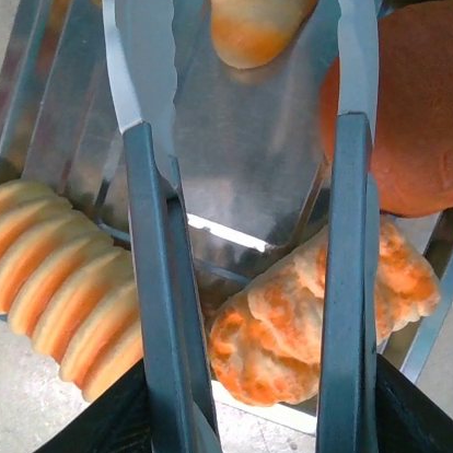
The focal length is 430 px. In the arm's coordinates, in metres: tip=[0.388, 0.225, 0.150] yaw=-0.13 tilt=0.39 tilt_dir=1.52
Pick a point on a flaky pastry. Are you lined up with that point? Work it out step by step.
Flaky pastry: pixel (282, 332)
Going straight down, the gripper lands at: (270, 278)
Error right in the image: about 0.006 m
Error up in the image: about -0.022 m
Image right, in the arm's axes = (cos(yaw), sin(yaw)) = (cos(-0.13), sin(-0.13)) = (0.992, -0.130)
Image up, in the arm's axes = (-sin(yaw), cos(yaw)) = (0.130, 0.992)
Move = error right * image right + error up * image up = 0.006 * (0.992, -0.130) + (-0.022) * (0.130, 0.992) = (0.003, -0.023) m
Target = tip + move = (0.388, 0.225) + (0.003, -0.023) = (0.391, 0.202) m
Length of the move = sqrt(0.003^2 + (-0.023)^2) = 0.023 m
Lined up (within 0.02 m)? 0.023 >= 0.02, so no
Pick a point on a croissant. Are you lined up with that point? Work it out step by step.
Croissant: pixel (255, 13)
Going straight down, the gripper lands at: (270, 278)
Error right in the image: about -0.005 m
Error up in the image: about 0.118 m
Image right, in the arm's axes = (cos(yaw), sin(yaw)) = (cos(-0.13), sin(-0.13)) = (0.992, -0.130)
Image up, in the arm's axes = (-sin(yaw), cos(yaw)) = (0.130, 0.992)
Move = error right * image right + error up * image up = -0.005 * (0.992, -0.130) + 0.118 * (0.130, 0.992) = (0.010, 0.118) m
Target = tip + move = (0.388, 0.225) + (0.010, 0.118) = (0.398, 0.343) m
Length of the move = sqrt(0.010^2 + 0.118^2) = 0.118 m
Lined up (within 0.02 m)? 0.118 >= 0.02, so no
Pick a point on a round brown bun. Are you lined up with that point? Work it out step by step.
Round brown bun: pixel (442, 101)
Going straight down, the gripper lands at: (270, 278)
Error right in the image: about 0.070 m
Error up in the image: about 0.075 m
Image right, in the arm's axes = (cos(yaw), sin(yaw)) = (cos(-0.13), sin(-0.13)) = (0.992, -0.130)
Image up, in the arm's axes = (-sin(yaw), cos(yaw)) = (0.130, 0.992)
Move = error right * image right + error up * image up = 0.070 * (0.992, -0.130) + 0.075 * (0.130, 0.992) = (0.079, 0.065) m
Target = tip + move = (0.388, 0.225) + (0.079, 0.065) = (0.467, 0.290) m
Length of the move = sqrt(0.079^2 + 0.065^2) = 0.102 m
Lined up (within 0.02 m)? 0.102 >= 0.02, so no
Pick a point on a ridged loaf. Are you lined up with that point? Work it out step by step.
Ridged loaf: pixel (47, 287)
Going straight down, the gripper lands at: (270, 278)
Error right in the image: about -0.098 m
Error up in the image: about -0.001 m
Image right, in the arm's axes = (cos(yaw), sin(yaw)) = (cos(-0.13), sin(-0.13)) = (0.992, -0.130)
Image up, in the arm's axes = (-sin(yaw), cos(yaw)) = (0.130, 0.992)
Move = error right * image right + error up * image up = -0.098 * (0.992, -0.130) + (-0.001) * (0.130, 0.992) = (-0.097, 0.012) m
Target = tip + move = (0.388, 0.225) + (-0.097, 0.012) = (0.291, 0.237) m
Length of the move = sqrt((-0.097)^2 + 0.012^2) = 0.098 m
Lined up (within 0.02 m)? 0.098 >= 0.02, so no
